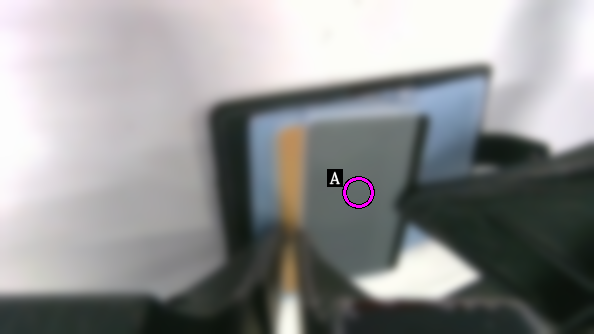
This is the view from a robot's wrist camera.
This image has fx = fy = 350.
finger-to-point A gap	37 mm
